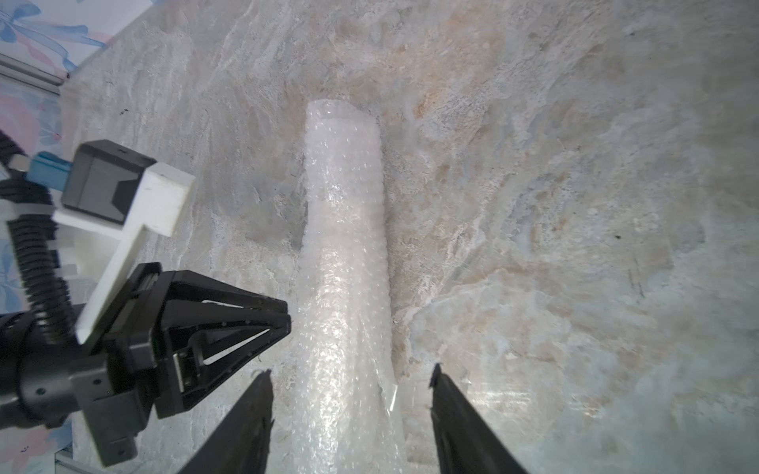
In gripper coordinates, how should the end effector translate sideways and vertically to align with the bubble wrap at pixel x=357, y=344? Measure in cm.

left 0.7 cm, then down 7.7 cm

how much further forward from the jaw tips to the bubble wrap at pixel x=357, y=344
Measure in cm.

9.1 cm

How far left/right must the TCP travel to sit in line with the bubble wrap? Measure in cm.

left 0.7 cm

